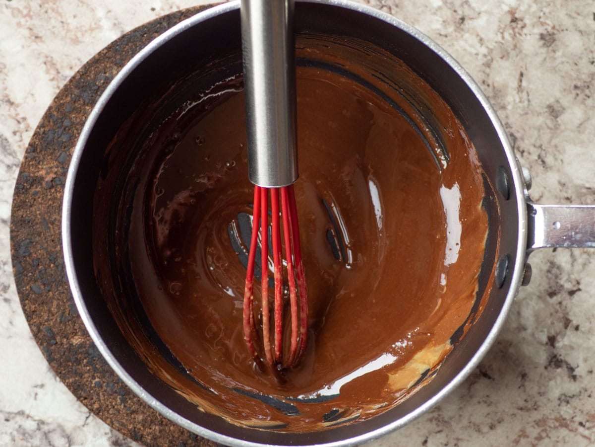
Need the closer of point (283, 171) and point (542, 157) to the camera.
Point (283, 171).
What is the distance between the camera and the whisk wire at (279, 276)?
0.366 m.
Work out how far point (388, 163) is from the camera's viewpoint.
0.391 m.
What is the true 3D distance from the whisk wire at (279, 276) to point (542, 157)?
0.140 m.
